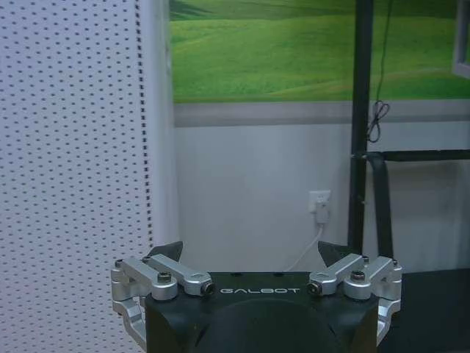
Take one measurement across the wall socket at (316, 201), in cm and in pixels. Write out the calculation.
Physical size ≈ 8.0 cm
Edges: (308, 201), (329, 201)
Size in pixels = 329 − 308 = 21 px
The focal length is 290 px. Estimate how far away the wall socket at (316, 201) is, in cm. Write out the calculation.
Depth = focal length × physical size / size in pixels = 290 × 8.0 / 21 = 110.5 cm
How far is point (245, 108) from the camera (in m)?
1.070
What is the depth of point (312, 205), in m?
1.134
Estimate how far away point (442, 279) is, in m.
1.129
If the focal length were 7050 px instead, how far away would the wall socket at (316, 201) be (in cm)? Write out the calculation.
Depth = focal length × physical size / size in pixels = 7050 × 8.0 / 21 = 2685.7 cm
